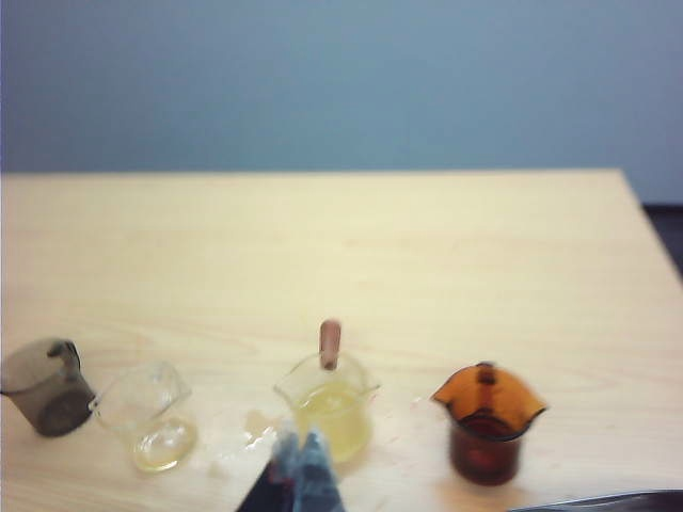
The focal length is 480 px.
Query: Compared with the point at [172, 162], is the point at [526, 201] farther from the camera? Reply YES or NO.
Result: NO.
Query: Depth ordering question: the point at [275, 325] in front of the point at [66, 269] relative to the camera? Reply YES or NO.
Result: YES.
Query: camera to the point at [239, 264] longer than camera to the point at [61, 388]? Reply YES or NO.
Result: YES.
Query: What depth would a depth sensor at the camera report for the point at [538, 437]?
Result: 35.8 cm.
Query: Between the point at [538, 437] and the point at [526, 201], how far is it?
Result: 35.5 cm.
